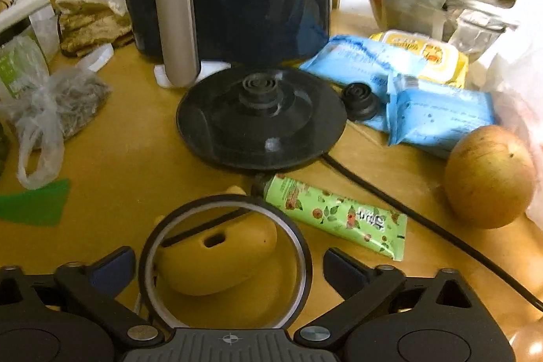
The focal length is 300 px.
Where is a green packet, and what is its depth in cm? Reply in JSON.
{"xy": [377, 229], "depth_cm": 17.2}
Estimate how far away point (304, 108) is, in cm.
24.0
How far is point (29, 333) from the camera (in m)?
0.045
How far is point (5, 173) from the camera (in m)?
0.264
